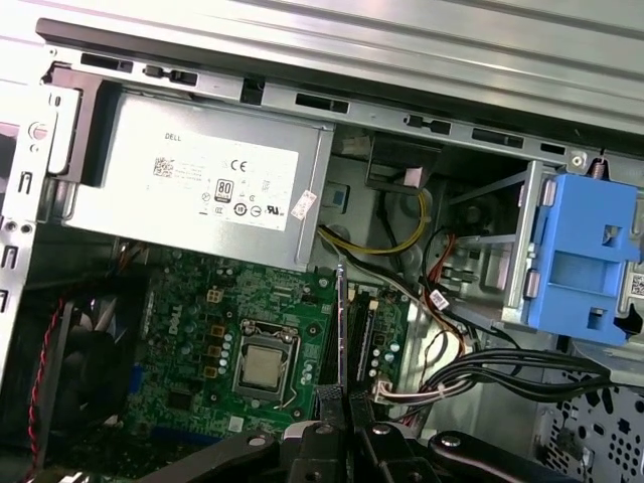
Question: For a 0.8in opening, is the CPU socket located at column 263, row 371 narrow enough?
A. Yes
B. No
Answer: B. No

